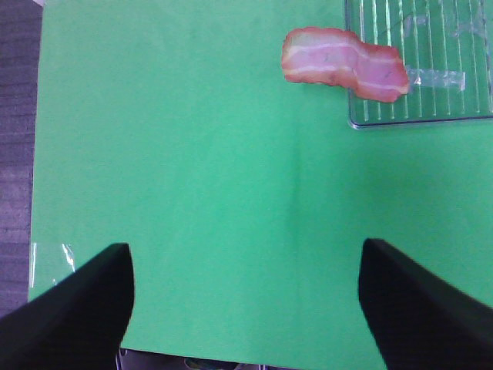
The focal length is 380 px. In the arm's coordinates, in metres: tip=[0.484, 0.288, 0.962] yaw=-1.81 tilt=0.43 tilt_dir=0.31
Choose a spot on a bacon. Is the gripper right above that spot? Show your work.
Bacon: pixel (331, 57)
Where the gripper would land: (298, 204)
Error right in the image ≈ 0.026 m
Error up in the image ≈ 0.117 m
Image right, in the arm's axes = (cos(yaw), sin(yaw)) = (cos(-1.81), sin(-1.81)) = (-0.237, -0.972)
Image up, in the arm's axes = (-sin(yaw), cos(yaw)) = (0.972, -0.237)
Move = error right × image right + error up × image up = 0.026 × (-0.237, -0.972) + 0.117 × (0.972, -0.237) = (0.108, -0.053) m
Goal = tip + move = (0.484, 0.288) + (0.108, -0.053) = (0.592, 0.235) m
Length of the move = √(0.108² + (-0.053)²) = 0.120 m
Lined up (within 0.02 m)? 0.120 ≥ 0.02, so no
